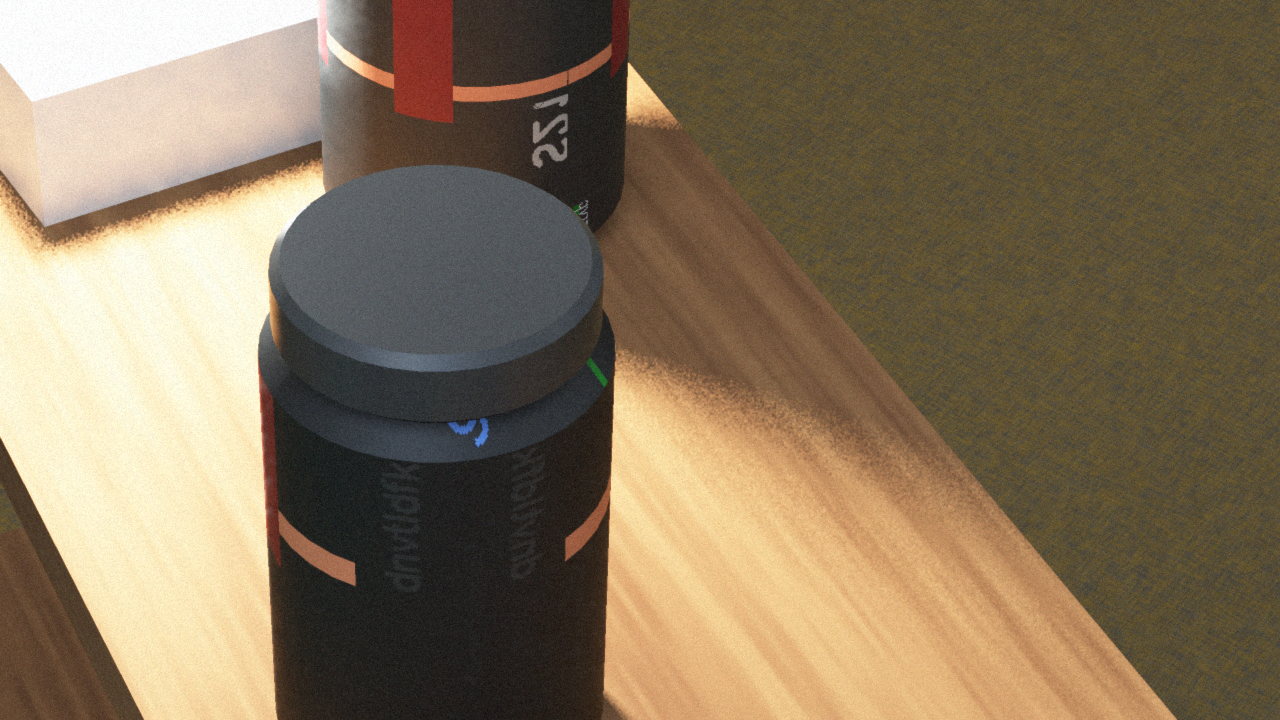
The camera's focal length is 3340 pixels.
Prompt: How far is the jar at <437, 452> from where the picture was taken? Report lengths in meters. A rough figure will do.
Response: 0.6 m.

Prompt: dist the point at <1008, 262> to the point at <971, 530>? Report lengths in meters. A rough figure will do.
Response: 2.1 m.

Prompt: Camera-to-point at <573, 198> range? Report lengths in meters. A rough figure will do.
Response: 0.8 m.

